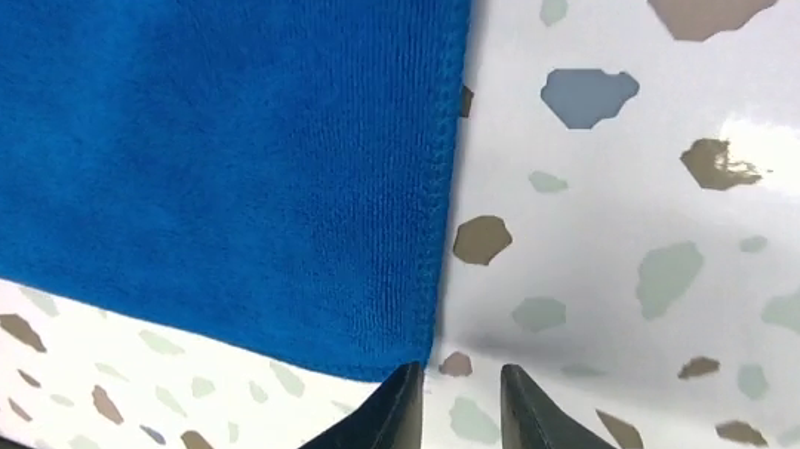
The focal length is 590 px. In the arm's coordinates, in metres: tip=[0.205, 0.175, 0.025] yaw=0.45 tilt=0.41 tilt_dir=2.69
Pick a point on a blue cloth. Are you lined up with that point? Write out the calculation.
Blue cloth: pixel (218, 122)
Spot straight below the gripper: (474, 344)
Gap right in the image ≈ -0.063 m
Gap up in the image ≈ 0.058 m
Image right, in the arm's axes = (cos(yaw), sin(yaw)) = (cos(0.45), sin(0.45)) = (0.900, 0.435)
Image up, in the arm's axes = (-sin(yaw), cos(yaw)) = (-0.435, 0.900)
Move = gap right · image right + gap up · image up = -0.063 · (0.900, 0.435) + 0.058 · (-0.435, 0.900) = (-0.082, 0.025) m
Goal = tip + move = (0.205, 0.175) + (-0.082, 0.025) = (0.123, 0.200) m
Length of the move = √((-0.082)² + 0.025²) = 0.086 m
Lined up (within 0.02 m)? 0.086 ≥ 0.02, so no
